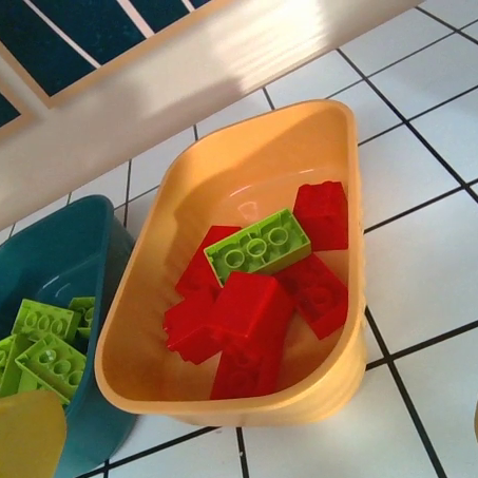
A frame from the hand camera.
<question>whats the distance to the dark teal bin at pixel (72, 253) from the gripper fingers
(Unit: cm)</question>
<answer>38.4 cm, roughly.</answer>
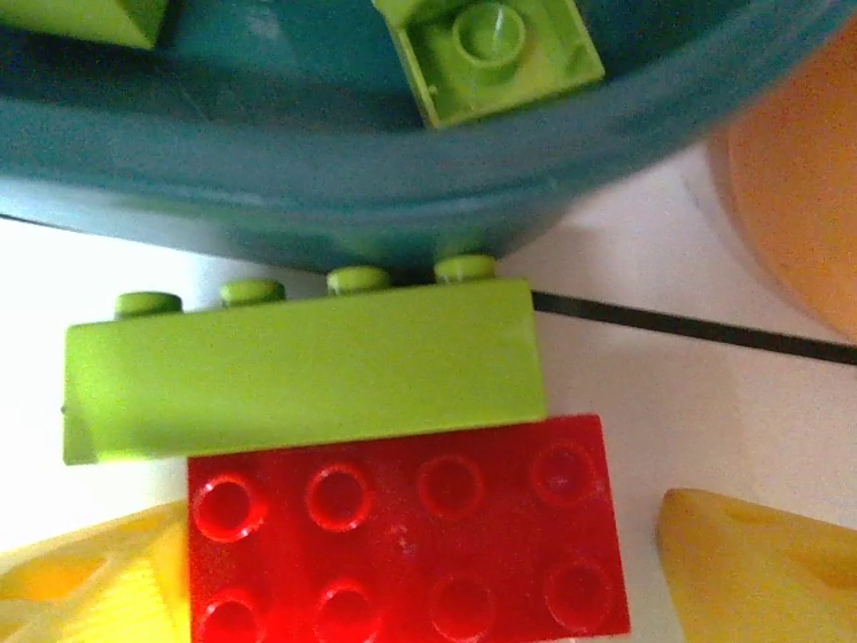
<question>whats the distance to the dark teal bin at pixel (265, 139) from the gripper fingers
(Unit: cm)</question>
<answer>7.4 cm, roughly.</answer>
